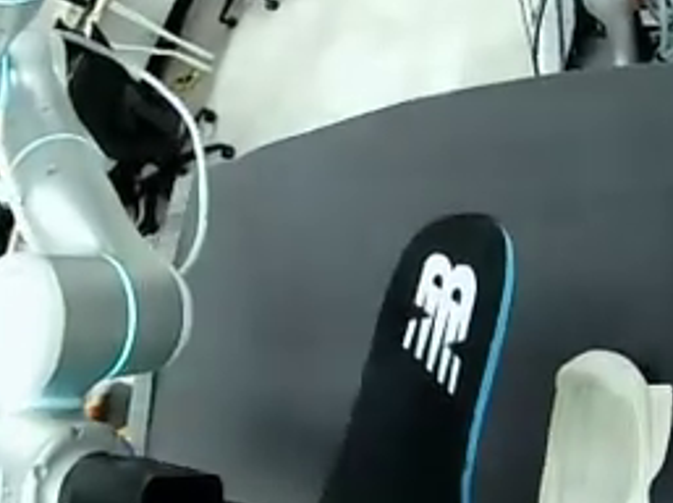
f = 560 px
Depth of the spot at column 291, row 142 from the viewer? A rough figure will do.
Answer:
85 cm.
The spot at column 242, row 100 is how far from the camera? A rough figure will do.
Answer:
267 cm.
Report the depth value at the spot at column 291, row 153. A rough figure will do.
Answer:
84 cm.
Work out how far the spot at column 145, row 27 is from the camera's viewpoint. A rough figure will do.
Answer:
325 cm.
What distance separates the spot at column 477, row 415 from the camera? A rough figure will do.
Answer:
20 cm.
